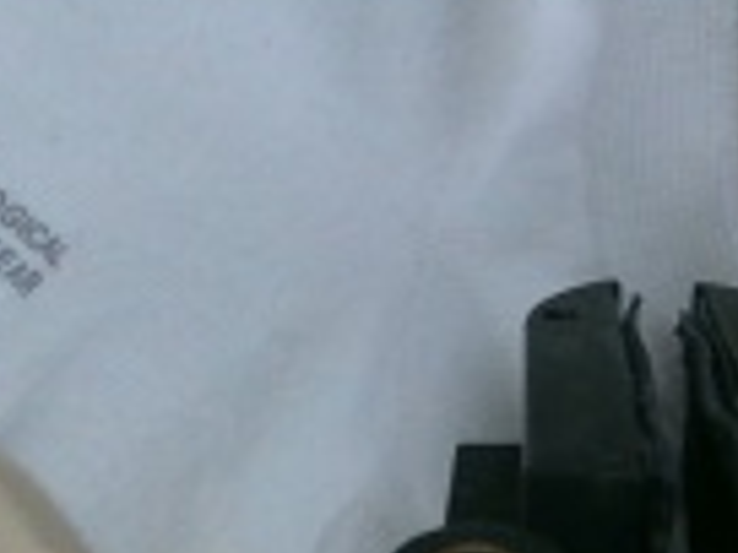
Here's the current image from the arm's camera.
Distance of the sock seen at [111, 203] from the lens, in millimetres? Just the number.
=> 134
What distance is the point at [105, 78] from the camera at, in millimetres? Just the number.
=> 140
Tell me if the point at [143, 365] is farther away than the point at [431, 458].
=> Yes.
Tell me the distance from the viewpoint to the point at [420, 149]. In millimetres, please. Just the number.
=> 125
Q: distance between the sock seen at [111, 203] and the point at [420, 149], in millimetres? Just the number.
=> 34
distance from the point at [230, 468] to the point at [51, 159], in millimetres? Just the number.
=> 43
the depth at the point at [230, 468], in millimetres? Just the number.
=> 119
Depth reading at the point at [51, 159], in millimetres? Just the number.
=> 138
